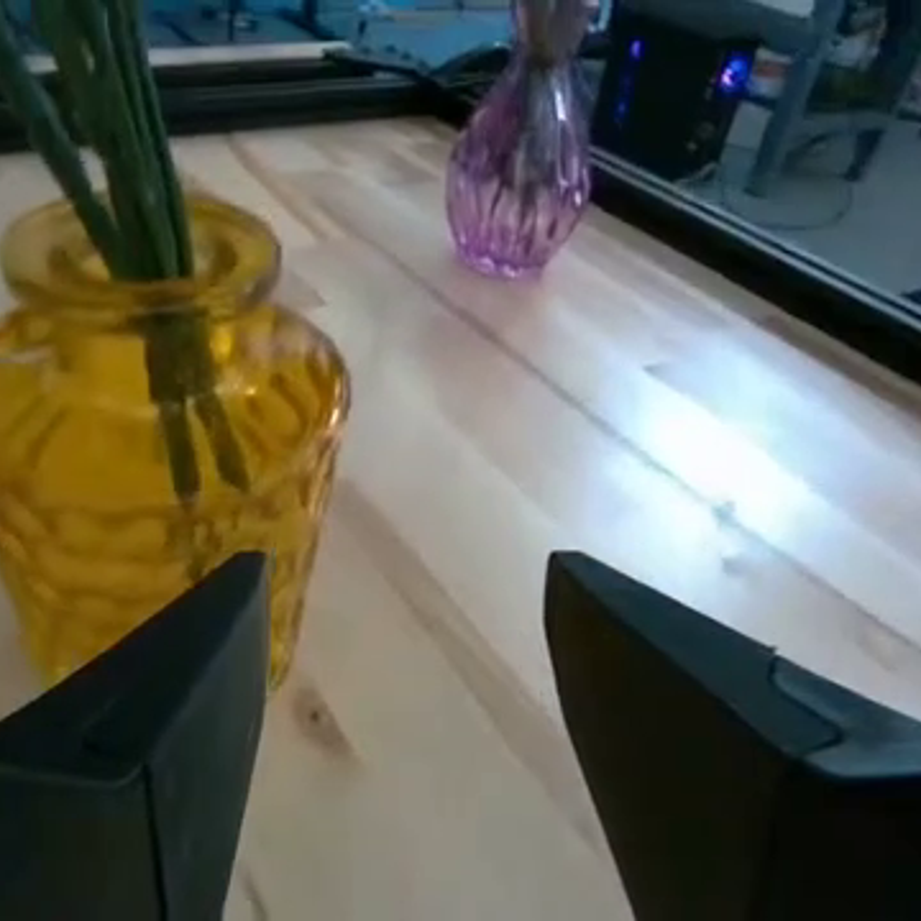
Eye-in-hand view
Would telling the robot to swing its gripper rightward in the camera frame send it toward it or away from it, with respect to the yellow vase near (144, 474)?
away from it
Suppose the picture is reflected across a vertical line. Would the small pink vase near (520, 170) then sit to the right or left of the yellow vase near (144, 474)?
left
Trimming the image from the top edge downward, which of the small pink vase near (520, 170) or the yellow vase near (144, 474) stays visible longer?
the yellow vase
